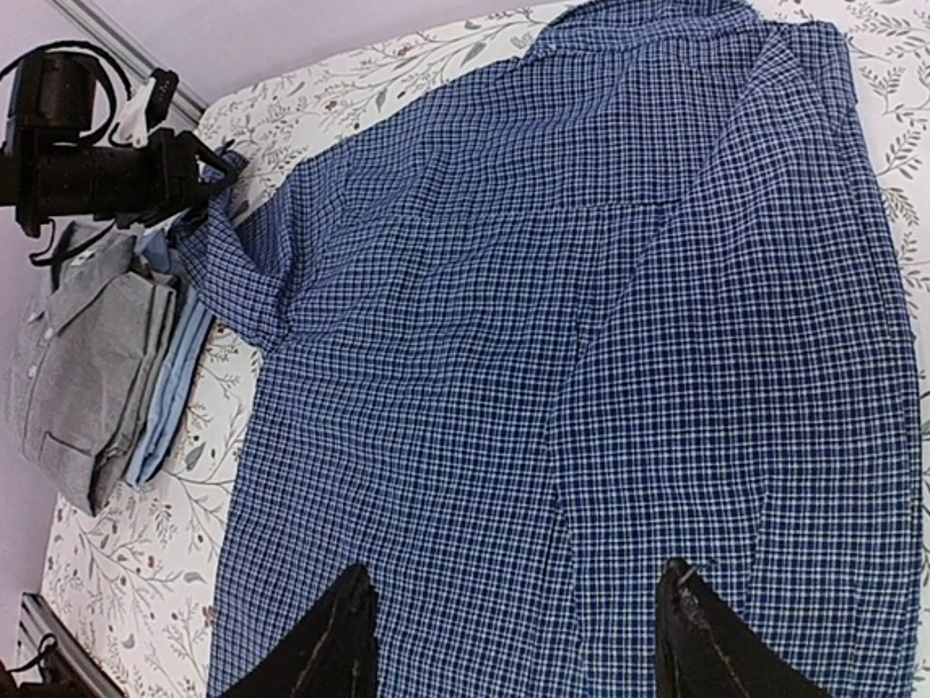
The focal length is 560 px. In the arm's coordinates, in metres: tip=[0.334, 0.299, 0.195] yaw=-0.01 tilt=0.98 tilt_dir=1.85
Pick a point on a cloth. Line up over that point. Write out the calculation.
Cloth: at (574, 316)
Spot straight below the gripper: (659, 568)
Offset right in the image ≈ -0.035 m
Offset up in the image ≈ 0.143 m
Image right, in the arm's axes = (cos(yaw), sin(yaw)) = (cos(-0.01), sin(-0.01)) = (1.000, -0.010)
Image up, in the arm's axes = (-sin(yaw), cos(yaw)) = (0.010, 1.000)
Move = offset right · image right + offset up · image up = -0.035 · (1.000, -0.010) + 0.143 · (0.010, 1.000) = (-0.034, 0.143) m
New position = tip + move = (0.334, 0.299) + (-0.034, 0.143) = (0.300, 0.442) m
Distance to move = √((-0.034)² + 0.143²) = 0.147 m
Lined up to begin with (within 0.02 m)? 0.147 ≥ 0.02, so no
